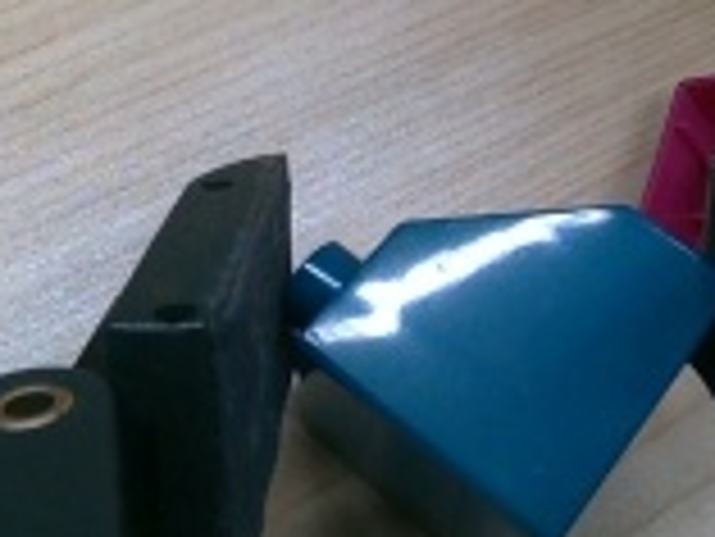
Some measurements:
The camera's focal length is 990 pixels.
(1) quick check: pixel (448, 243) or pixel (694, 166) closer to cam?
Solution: pixel (448, 243)
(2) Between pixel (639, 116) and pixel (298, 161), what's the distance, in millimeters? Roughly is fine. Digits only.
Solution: 49
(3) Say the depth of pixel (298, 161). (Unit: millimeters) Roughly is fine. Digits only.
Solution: 131
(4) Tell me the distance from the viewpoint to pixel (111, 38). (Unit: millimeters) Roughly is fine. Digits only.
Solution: 135
